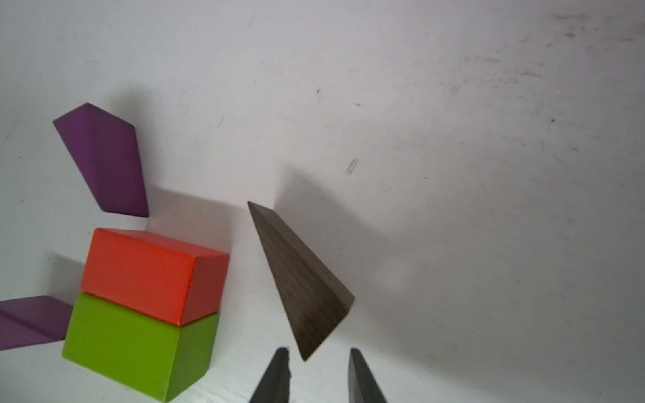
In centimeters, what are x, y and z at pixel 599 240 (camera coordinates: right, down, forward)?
(11.2, 1.5, 11.2)

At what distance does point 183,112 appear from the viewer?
159 mm

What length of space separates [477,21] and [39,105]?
11.04 inches

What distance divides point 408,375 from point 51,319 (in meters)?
0.182

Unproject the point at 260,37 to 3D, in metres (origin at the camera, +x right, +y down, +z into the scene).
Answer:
(-0.036, -0.088, 0.157)

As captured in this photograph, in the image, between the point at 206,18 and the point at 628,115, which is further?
the point at 206,18

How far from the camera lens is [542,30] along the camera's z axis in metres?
0.130

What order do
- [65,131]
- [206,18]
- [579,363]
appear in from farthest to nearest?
[206,18] → [65,131] → [579,363]

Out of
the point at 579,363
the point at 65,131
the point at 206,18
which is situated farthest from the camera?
the point at 206,18

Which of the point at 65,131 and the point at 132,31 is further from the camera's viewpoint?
the point at 132,31

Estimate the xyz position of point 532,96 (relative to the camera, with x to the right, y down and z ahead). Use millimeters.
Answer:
(94, -43, 126)

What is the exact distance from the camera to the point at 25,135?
182 millimetres

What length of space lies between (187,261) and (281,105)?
0.089 metres

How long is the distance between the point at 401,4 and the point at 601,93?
0.318 feet

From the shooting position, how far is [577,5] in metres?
0.129

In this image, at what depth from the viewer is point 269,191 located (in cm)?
14.1

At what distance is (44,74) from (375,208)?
249 millimetres

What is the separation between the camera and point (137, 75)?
0.558ft

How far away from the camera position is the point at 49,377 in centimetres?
15.0

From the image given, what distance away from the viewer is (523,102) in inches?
4.96

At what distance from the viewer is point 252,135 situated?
14.8 centimetres

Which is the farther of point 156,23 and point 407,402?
point 156,23

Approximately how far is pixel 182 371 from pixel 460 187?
147 millimetres
